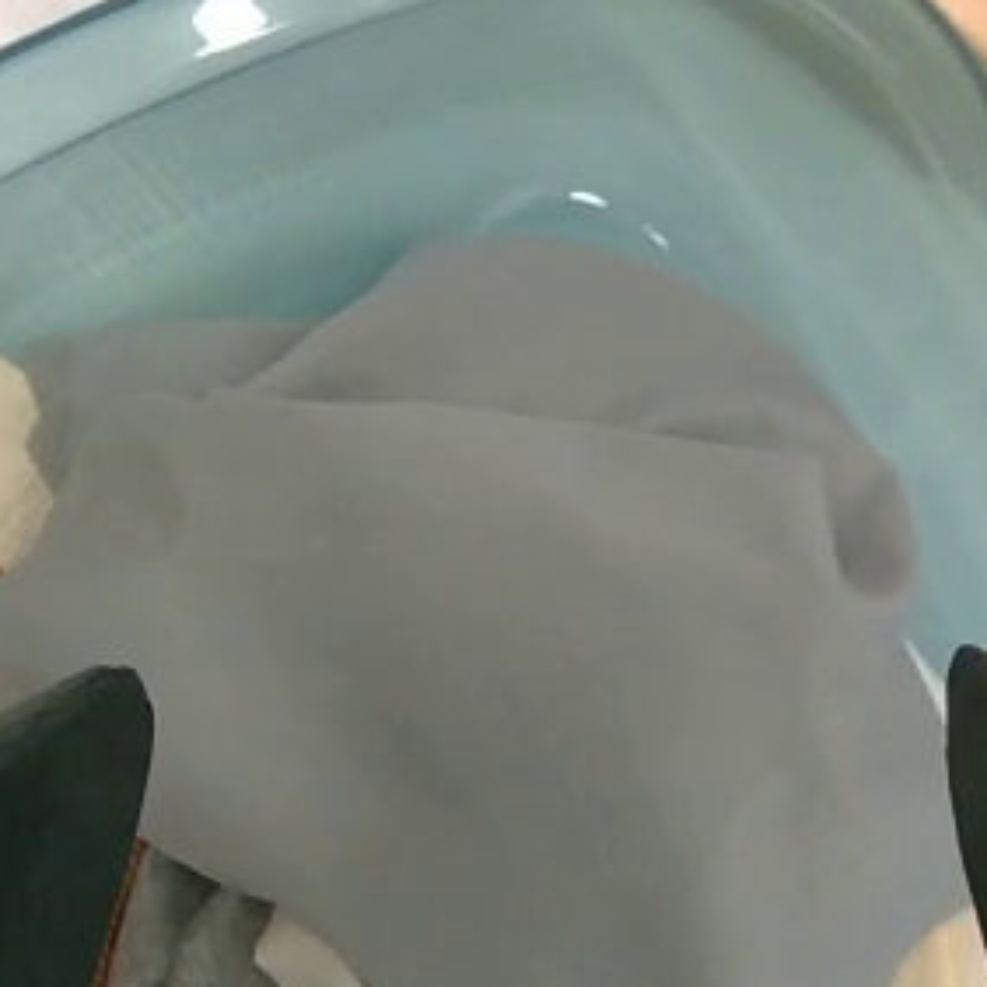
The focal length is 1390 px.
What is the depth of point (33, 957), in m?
0.118
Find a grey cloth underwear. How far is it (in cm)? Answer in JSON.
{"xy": [502, 572], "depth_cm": 22.4}
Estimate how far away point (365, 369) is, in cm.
24.8
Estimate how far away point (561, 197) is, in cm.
31.3
